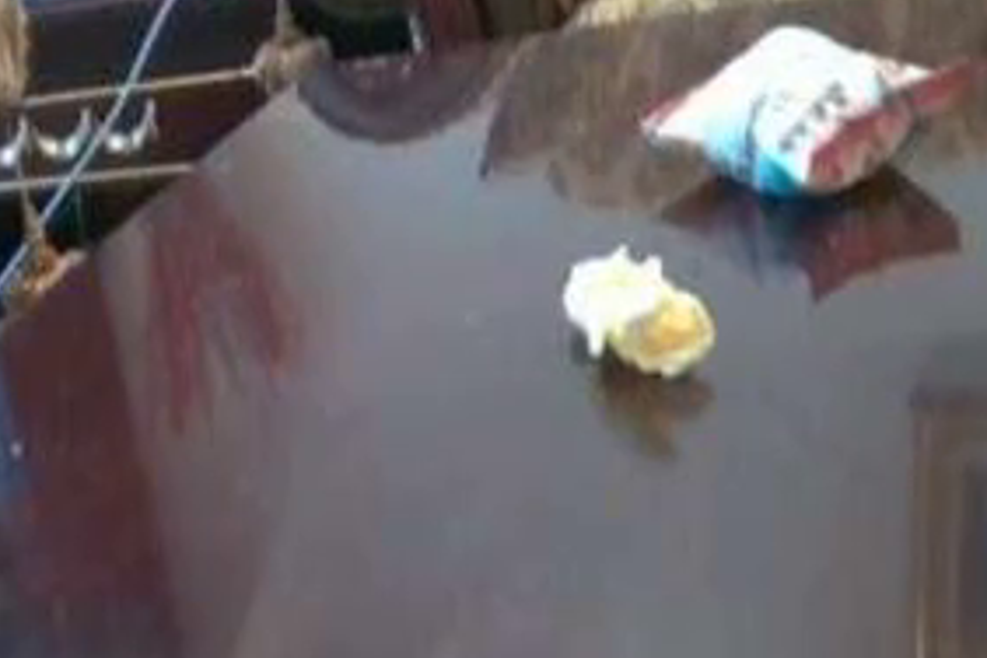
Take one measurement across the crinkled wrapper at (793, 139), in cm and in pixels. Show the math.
Actual size ~ 6.6 cm
Edges: (778, 196), (822, 37)
Apparent size = sqrt((822 - 778)**2 + (196 - 37)**2) = 165 px
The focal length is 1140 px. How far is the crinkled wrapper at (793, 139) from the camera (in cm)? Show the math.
Depth = focal length * actual size / apparent size = 1140 * 6.6 / 165 = 45.6 cm
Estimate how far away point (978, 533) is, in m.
0.261
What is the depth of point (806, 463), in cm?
30.0
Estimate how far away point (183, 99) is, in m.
1.501
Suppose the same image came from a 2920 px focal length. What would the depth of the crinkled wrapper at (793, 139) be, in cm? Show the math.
Depth = focal length * actual size / apparent size = 2920 * 6.6 / 165 = 116.8 cm
